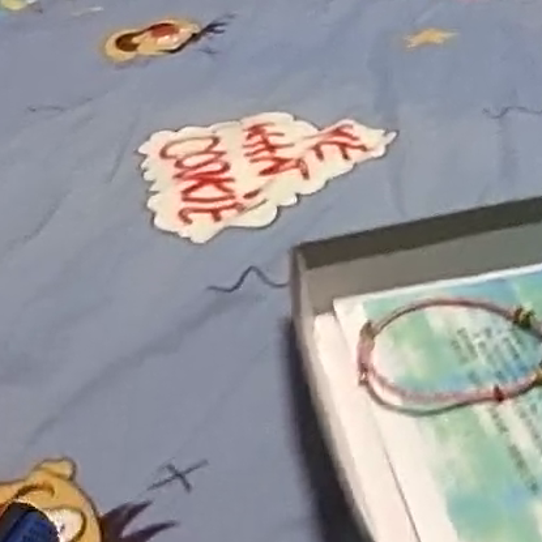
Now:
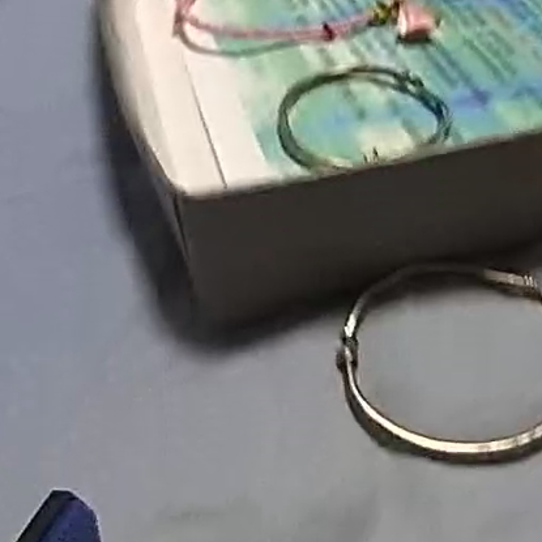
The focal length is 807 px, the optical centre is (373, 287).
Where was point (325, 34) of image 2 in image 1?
[496, 396]
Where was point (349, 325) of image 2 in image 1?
out of view
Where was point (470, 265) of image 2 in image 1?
out of view
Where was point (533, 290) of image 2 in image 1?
out of view
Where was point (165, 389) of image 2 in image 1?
out of view
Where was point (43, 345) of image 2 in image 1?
out of view
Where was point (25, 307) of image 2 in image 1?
out of view
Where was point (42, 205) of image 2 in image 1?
out of view
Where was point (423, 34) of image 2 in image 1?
out of view
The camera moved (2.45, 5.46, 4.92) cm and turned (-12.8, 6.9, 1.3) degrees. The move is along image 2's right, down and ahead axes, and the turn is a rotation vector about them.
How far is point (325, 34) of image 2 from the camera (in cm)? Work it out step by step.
Match in image 1: (496, 396)
Lens distortion: too large to triangulate
Depth by eye ≈ 24.7 cm
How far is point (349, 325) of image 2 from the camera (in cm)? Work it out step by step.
Match in image 1: out of view, so can't triangulate
Depth by eye ≈ 16.4 cm
